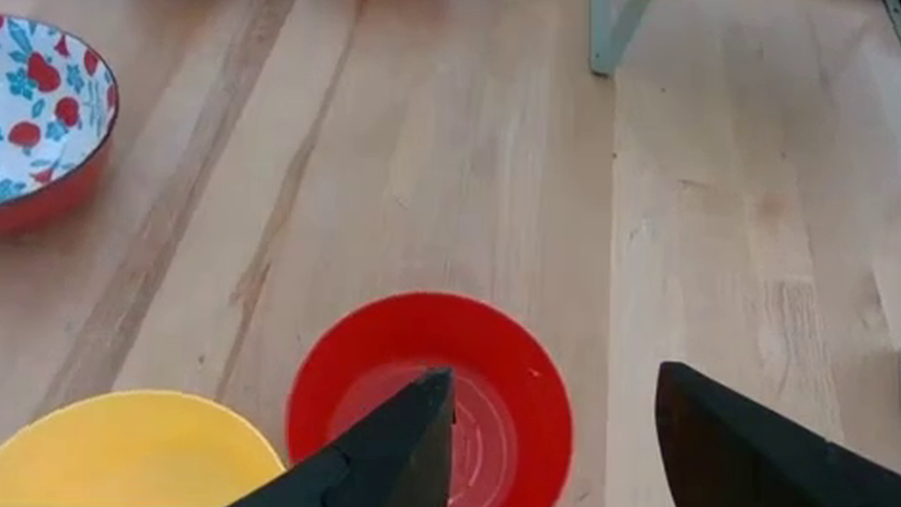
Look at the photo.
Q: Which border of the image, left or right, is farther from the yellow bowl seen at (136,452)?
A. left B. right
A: B
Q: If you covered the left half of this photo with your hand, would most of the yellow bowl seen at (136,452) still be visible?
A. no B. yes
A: A
